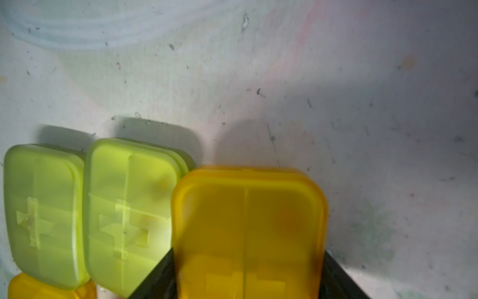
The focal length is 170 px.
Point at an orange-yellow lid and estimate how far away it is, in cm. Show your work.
Position in the image: (223, 244)
Edge pixels: (172, 232), (325, 232)
Span in pixels = 325 - 172 = 153 px
Actual span: about 7.0 cm
Distance from the camera = focal length * actual span / span in pixels = 170 * 7.0 / 153 = 7.8 cm
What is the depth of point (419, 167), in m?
0.086
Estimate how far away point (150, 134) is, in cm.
11.7
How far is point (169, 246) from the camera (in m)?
0.101
